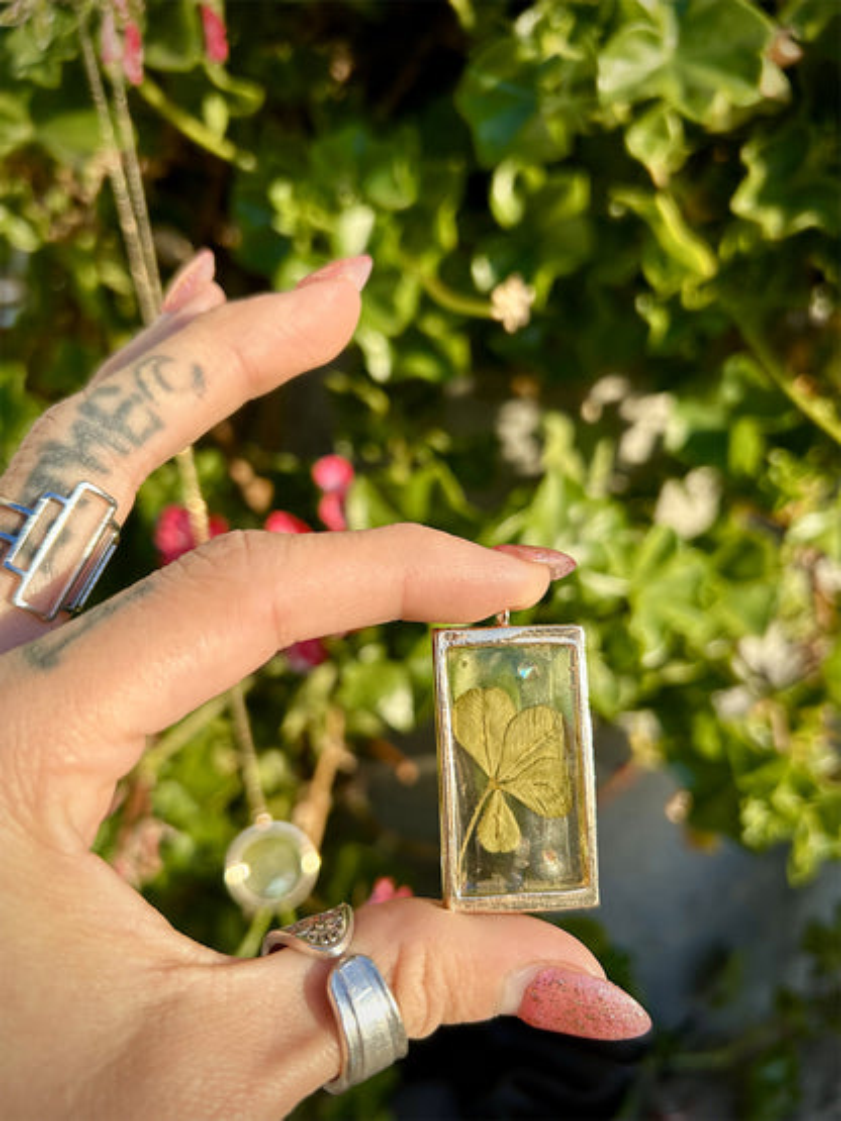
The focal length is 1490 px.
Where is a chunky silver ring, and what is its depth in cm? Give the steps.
Pixel: (350, 996)
Endpoints: (314, 915), (383, 1069)
Apparent span = √((383 - 314)² + (1069 - 915)²) = 169 px
Physical span ≈ 2.3 cm
Distance from the camera = focal length × physical span / apparent span = 1490 × 2.3 / 169 = 20.3 cm
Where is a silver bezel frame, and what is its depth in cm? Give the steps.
Pixel: (451, 780)
Endpoints: (506, 627), (524, 909)
Apparent span = √((524 - 506)² + (909 - 627)²) = 283 px
Physical span ≈ 4.2 cm
Distance from the camera = focal length × physical span / apparent span = 1490 × 4.2 / 283 = 22.1 cm
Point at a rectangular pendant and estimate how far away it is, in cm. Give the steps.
Pixel: (516, 768)
Endpoints: (506, 627), (524, 909)
Apparent span = √((524 - 506)² + (909 - 627)²) = 283 px
Physical span ≈ 4.2 cm
Distance from the camera = focal length × physical span / apparent span = 1490 × 4.2 / 283 = 22.1 cm
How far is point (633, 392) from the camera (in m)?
0.32
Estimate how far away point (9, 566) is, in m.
0.22
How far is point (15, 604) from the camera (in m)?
0.22
